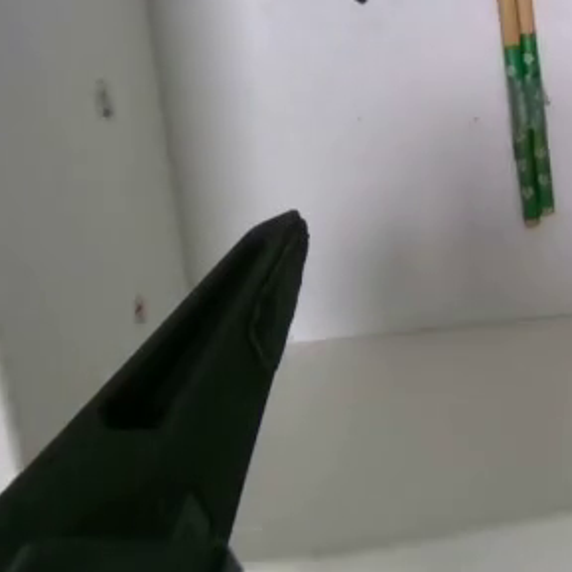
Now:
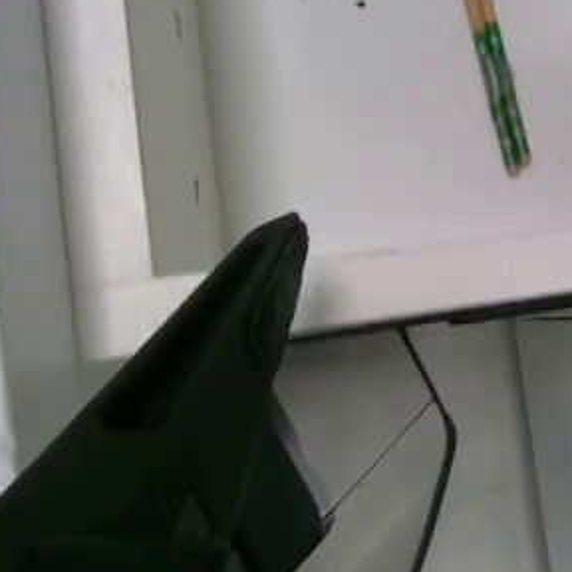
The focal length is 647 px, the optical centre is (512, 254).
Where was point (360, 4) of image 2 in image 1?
[361, 0]
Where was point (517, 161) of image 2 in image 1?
[537, 216]
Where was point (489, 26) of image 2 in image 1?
[524, 40]
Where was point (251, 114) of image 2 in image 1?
[228, 138]
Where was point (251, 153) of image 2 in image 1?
[229, 187]
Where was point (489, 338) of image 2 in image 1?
hidden
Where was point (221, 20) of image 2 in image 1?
[185, 16]
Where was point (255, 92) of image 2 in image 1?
[231, 111]
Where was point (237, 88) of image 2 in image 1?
[209, 106]
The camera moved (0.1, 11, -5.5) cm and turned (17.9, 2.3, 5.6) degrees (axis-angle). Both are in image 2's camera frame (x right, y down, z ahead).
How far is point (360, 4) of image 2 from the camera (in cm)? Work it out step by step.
Match in image 1: (361, 0)
Lens distortion: small
With the camera's turn undone = (361, 0) rotated by (-17.9, -2.3, -5.6) degrees = (331, 228)
Disparity in y = 228 - 4 = 224 px
Pixels from centre = 228 - 254 = -26 px
Depth = (focal length * move down - pixels from centre * move ahead) / disparity = (647 * 11 - (-26) * (-5.5)) / 224 = (7117 - 143) / 224 = 6974 / 224 = 31.1 cm
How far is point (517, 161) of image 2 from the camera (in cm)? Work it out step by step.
Match in image 1: (537, 216)
Lens distortion: small
With the camera's turn undone = (537, 216) rotated by (-17.9, -2.3, -5.6) degrees = (517, 420)
Disparity in y = 420 - 161 = 259 px
Pixels from centre = 420 - 254 = 166 px
Depth = (focal length * move down - pixels from centre * move ahead) / disparity = (647 * 11 - 166 * (-5.5)) / 259 = (7117 - (-913)) / 259 = 8030 / 259 = 31.0 cm
